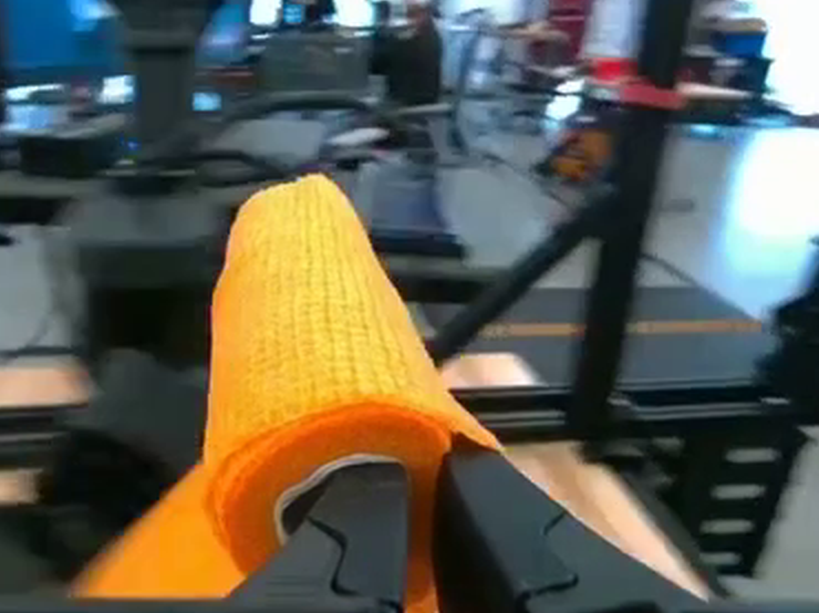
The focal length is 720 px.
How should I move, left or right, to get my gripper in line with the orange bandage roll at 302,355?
left
